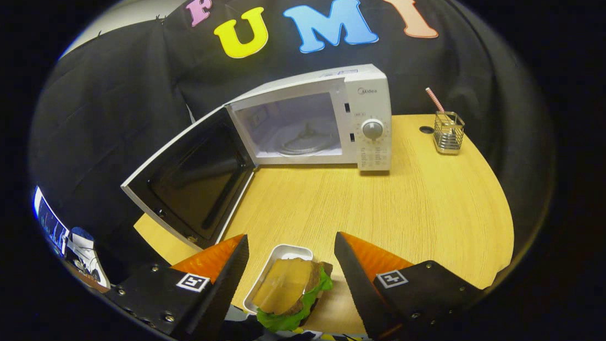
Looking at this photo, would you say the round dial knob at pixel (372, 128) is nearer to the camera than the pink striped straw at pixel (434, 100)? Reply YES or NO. YES
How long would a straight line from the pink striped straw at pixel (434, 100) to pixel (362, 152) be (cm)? 30.7
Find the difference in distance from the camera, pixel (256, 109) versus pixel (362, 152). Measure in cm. 6.2
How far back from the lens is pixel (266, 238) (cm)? 33.3
